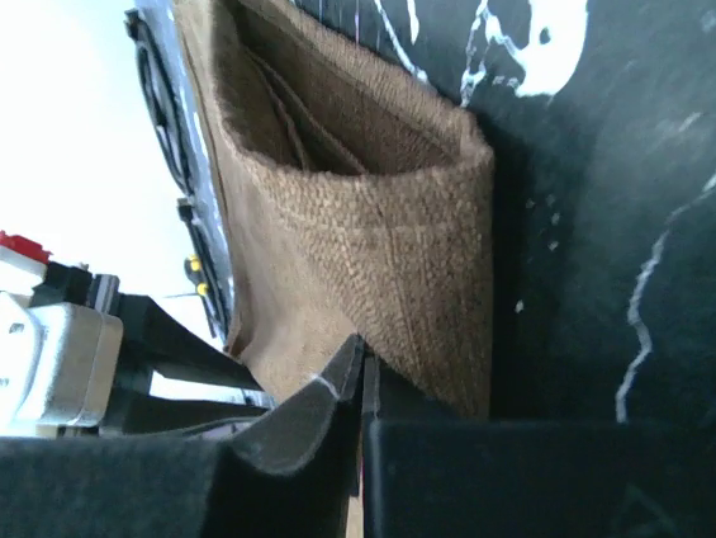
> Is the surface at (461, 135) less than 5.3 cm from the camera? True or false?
false
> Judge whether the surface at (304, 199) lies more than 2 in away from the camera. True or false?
true
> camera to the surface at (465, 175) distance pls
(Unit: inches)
around 3.1 in
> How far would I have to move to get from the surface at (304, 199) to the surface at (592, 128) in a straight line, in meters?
around 0.049 m
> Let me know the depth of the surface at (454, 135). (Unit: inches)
around 3.6 in
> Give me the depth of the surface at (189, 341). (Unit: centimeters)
around 29.9 cm
